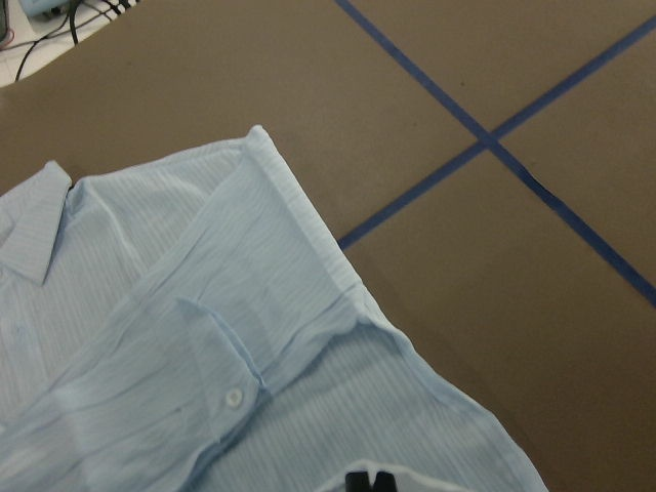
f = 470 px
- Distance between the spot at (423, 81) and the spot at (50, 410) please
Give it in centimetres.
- I'd say 40.5 cm.
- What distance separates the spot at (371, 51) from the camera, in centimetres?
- Depth: 44.5 cm.
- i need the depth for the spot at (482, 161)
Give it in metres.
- The camera is 0.376 m from the spot at (482, 161).
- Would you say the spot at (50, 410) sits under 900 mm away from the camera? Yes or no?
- Yes
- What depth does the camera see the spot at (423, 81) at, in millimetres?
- Looks like 419 mm.
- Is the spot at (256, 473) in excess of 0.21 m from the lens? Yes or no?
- Yes
